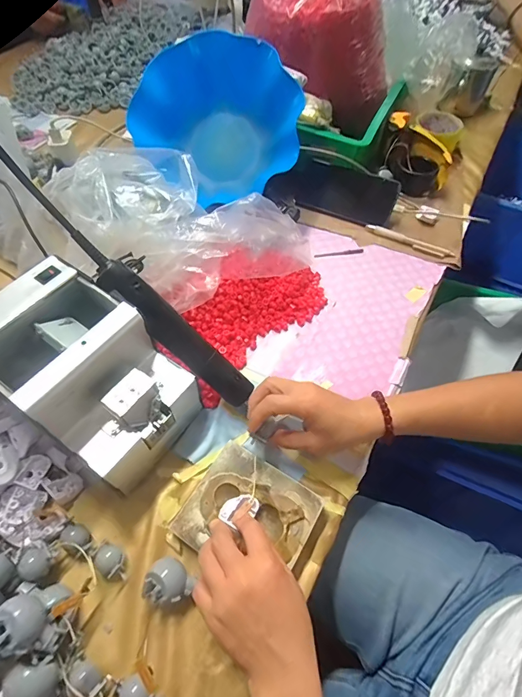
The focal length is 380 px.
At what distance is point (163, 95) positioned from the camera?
602 mm

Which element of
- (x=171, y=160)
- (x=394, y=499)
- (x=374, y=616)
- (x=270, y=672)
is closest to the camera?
(x=270, y=672)

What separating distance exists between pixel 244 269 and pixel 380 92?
52.7 cm

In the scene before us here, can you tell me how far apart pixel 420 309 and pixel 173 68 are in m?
0.535

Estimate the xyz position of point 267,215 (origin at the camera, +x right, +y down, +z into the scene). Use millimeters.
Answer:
(9, -175, 501)

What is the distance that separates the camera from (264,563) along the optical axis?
290 millimetres

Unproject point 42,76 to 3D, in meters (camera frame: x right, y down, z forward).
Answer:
(-0.558, -0.692, 0.966)

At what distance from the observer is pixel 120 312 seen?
0.347 meters

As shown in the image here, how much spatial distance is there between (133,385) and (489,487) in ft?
2.706

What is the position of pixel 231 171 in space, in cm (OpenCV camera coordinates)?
(-4.8, -28.9, 61.8)

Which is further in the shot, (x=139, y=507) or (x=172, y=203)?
(x=172, y=203)

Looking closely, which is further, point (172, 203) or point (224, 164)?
point (224, 164)

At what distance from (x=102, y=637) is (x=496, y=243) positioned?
1301 millimetres

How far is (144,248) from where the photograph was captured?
1.526 ft

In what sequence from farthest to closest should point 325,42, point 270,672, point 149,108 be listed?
1. point 325,42
2. point 149,108
3. point 270,672

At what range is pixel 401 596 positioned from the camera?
0.409 meters

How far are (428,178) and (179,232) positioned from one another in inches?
20.43

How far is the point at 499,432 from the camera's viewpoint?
1.246ft

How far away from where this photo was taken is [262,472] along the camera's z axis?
387 mm

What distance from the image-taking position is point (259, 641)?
27.0 centimetres

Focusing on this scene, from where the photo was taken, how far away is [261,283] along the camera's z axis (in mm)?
532

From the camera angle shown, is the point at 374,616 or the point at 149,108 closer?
the point at 374,616

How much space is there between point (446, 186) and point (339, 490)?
2.083ft
